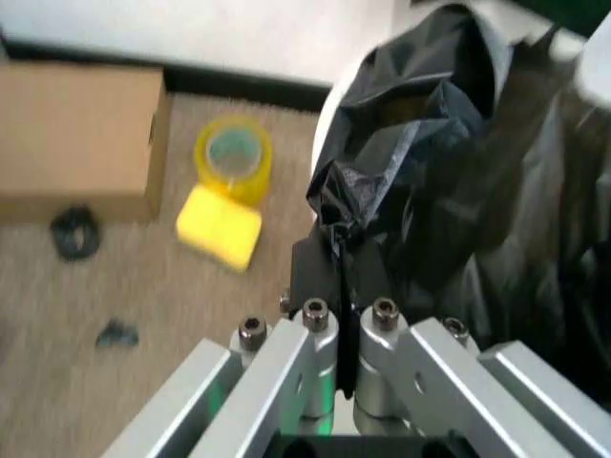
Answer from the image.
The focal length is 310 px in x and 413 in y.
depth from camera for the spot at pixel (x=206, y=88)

22.4 inches

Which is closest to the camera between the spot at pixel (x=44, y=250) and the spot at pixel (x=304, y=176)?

the spot at pixel (x=44, y=250)

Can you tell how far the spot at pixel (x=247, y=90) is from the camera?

22.6 inches

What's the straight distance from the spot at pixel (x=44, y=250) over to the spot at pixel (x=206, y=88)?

12.5 inches

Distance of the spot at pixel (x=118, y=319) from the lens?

15.5 inches

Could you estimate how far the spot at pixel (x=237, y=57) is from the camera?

21.1 inches

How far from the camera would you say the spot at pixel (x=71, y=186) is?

15.8 inches

